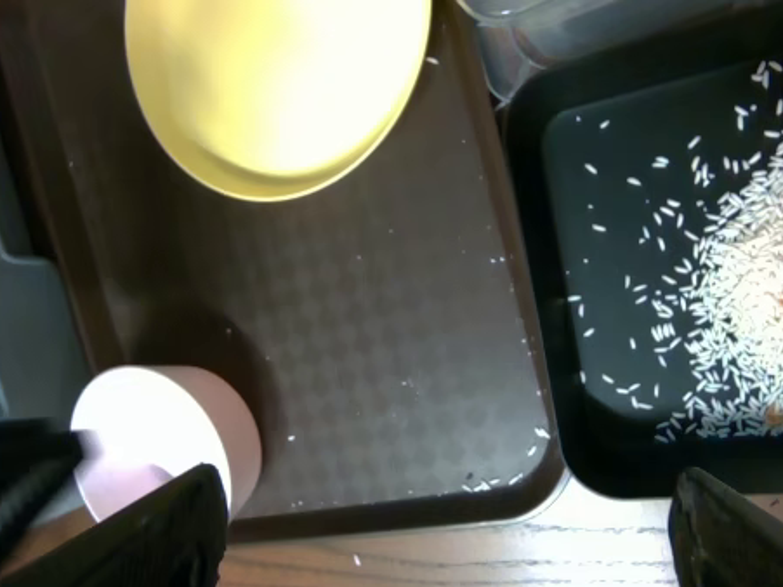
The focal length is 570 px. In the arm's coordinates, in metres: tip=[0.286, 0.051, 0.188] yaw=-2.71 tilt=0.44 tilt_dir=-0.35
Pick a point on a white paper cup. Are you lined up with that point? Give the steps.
White paper cup: at (162, 417)
Where the gripper would land: (568, 336)
Error right in the image ≈ -0.239 m
Error up in the image ≈ -0.063 m
Image right, in the arm's axes = (cos(yaw), sin(yaw)) = (cos(-2.71), sin(-2.71)) = (-0.908, -0.418)
Image up, in the arm's axes = (-sin(yaw), cos(yaw)) = (0.418, -0.908)
Move = error right × image right + error up × image up = -0.239 × (-0.908, -0.418) + (-0.063) × (0.418, -0.908) = (0.191, 0.157) m
Goal = tip + move = (0.286, 0.051) + (0.191, 0.157) = (0.477, 0.208) m
Distance to move = √(0.191² + 0.157²) = 0.247 m
Lined up (within 0.02 m)? 0.247 ≥ 0.02, so no
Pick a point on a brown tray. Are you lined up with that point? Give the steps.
Brown tray: at (344, 296)
Where the gripper would land: (568, 336)
Error right in the image ≈ -0.124 m
Error up in the image ≈ 0.014 m
Image right, in the arm's axes = (cos(yaw), sin(yaw)) = (cos(-2.71), sin(-2.71)) = (-0.908, -0.418)
Image up, in the arm's axes = (-sin(yaw), cos(yaw)) = (0.418, -0.908)
Move = error right × image right + error up × image up = -0.124 × (-0.908, -0.418) + 0.014 × (0.418, -0.908) = (0.118, 0.039) m
Goal = tip + move = (0.286, 0.051) + (0.118, 0.039) = (0.404, 0.090) m
Distance to move = √(0.118² + 0.039²) = 0.124 m
Lined up (within 0.02 m)? 0.124 ≥ 0.02, so no
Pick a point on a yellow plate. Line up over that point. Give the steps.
Yellow plate: at (275, 79)
Where the gripper would land: (568, 336)
Error right in the image ≈ -0.164 m
Error up in the image ≈ 0.135 m
Image right, in the arm's axes = (cos(yaw), sin(yaw)) = (cos(-2.71), sin(-2.71)) = (-0.908, -0.418)
Image up, in the arm's axes = (-sin(yaw), cos(yaw)) = (0.418, -0.908)
Move = error right × image right + error up × image up = -0.164 × (-0.908, -0.418) + 0.135 × (0.418, -0.908) = (0.205, -0.054) m
Goal = tip + move = (0.286, 0.051) + (0.205, -0.054) = (0.491, -0.003) m
Distance to move = √(0.205² + (-0.054)²) = 0.212 m
Lined up already (within 0.02 m)? 0.212 ≥ 0.02, so no
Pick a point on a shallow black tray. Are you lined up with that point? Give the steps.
Shallow black tray: at (664, 85)
Where the gripper would land: (568, 336)
Error right in the image ≈ 0.038 m
Error up in the image ≈ 0.116 m
Image right, in the arm's axes = (cos(yaw), sin(yaw)) = (cos(-2.71), sin(-2.71)) = (-0.908, -0.418)
Image up, in the arm's axes = (-sin(yaw), cos(yaw)) = (0.418, -0.908)
Move = error right × image right + error up × image up = 0.038 × (-0.908, -0.418) + 0.116 × (0.418, -0.908) = (0.014, -0.121) m
Goal = tip + move = (0.286, 0.051) + (0.014, -0.121) = (0.300, -0.070) m
Distance to move = √(0.014² + (-0.121)²) = 0.122 m
Lined up (within 0.02 m)? 0.122 ≥ 0.02, so no
